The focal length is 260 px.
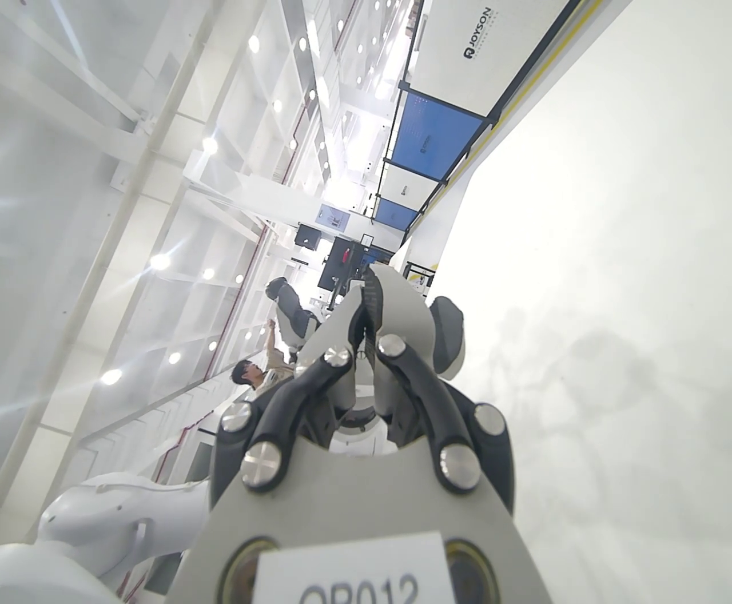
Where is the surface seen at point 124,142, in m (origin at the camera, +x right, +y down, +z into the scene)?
(-2.839, -1.579, 2.807)

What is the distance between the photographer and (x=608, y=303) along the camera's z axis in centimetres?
19.7

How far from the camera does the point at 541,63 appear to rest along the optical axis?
1813mm

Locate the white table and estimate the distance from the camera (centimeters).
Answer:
[606, 218], 22.3 centimeters

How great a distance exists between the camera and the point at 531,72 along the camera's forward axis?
189.9 cm

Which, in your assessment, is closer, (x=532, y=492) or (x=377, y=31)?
(x=532, y=492)

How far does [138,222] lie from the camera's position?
3.03 metres

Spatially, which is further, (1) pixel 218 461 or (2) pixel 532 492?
(2) pixel 532 492

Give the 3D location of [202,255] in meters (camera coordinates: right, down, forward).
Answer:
(-2.968, -0.486, 4.207)

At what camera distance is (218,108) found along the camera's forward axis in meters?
3.26

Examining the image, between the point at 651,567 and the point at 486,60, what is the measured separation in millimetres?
2538

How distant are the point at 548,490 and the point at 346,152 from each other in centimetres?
621.1

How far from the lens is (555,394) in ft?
0.71

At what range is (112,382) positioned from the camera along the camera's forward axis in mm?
3469

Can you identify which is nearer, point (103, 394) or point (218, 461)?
point (218, 461)

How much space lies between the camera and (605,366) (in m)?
0.18

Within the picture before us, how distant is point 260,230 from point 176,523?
5.44 m

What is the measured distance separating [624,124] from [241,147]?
493.3cm
